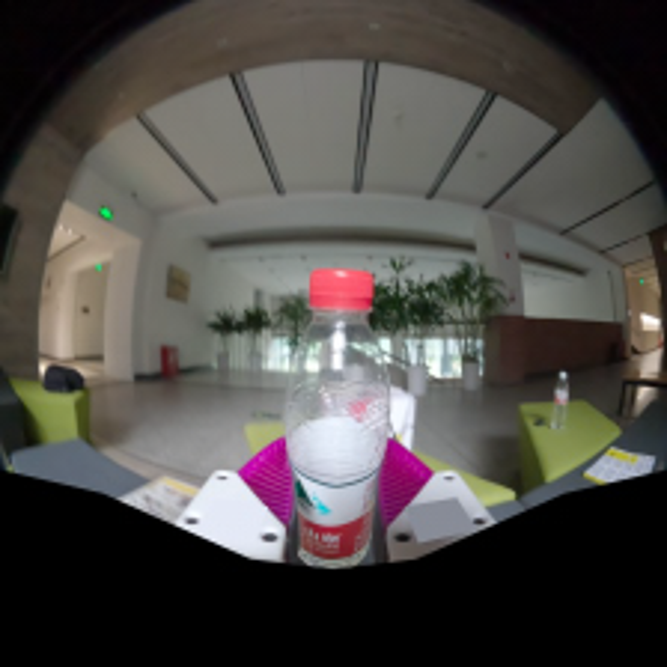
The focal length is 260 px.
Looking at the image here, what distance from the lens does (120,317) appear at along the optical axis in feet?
10.821

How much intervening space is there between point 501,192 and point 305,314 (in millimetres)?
4639

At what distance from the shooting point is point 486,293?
133.45 inches

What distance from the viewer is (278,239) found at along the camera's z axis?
5.288 m

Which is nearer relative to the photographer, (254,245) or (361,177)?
(361,177)

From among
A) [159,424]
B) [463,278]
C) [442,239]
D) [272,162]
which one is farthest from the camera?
[442,239]

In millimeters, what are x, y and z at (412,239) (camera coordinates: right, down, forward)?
(1698, -2011, 5225)

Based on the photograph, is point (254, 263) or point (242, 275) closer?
point (254, 263)

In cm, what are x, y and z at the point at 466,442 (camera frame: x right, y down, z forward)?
(97.4, 80.9, 162.0)

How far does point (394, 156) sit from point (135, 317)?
464.1 centimetres

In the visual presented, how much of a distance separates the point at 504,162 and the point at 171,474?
176.82 inches

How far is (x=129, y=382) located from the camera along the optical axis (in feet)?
10.518

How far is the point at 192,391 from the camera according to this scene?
3.289 meters

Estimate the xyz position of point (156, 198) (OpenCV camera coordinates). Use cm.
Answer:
(-297.4, -225.1, 311.9)

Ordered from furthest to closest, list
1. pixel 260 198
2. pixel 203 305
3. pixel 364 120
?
pixel 203 305 > pixel 260 198 > pixel 364 120

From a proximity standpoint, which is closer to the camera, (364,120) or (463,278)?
(364,120)

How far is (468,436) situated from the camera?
1.729 metres

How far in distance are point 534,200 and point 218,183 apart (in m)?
5.060

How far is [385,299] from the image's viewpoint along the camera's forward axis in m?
3.549

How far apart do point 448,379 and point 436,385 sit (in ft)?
1.933

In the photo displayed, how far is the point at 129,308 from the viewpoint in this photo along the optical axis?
3.325 metres

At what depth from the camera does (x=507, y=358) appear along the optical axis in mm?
3567

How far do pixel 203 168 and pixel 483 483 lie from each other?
409.0 centimetres
